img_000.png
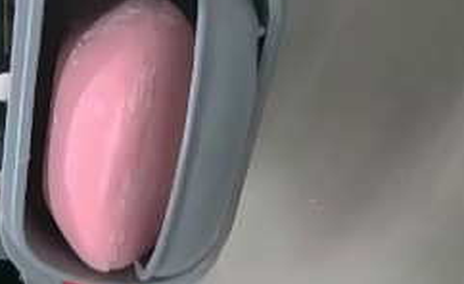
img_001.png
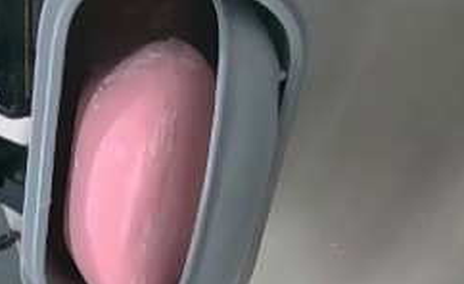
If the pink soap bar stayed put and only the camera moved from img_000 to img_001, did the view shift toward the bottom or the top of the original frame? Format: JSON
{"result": "the top"}
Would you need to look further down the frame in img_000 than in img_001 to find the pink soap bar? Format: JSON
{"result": "no"}
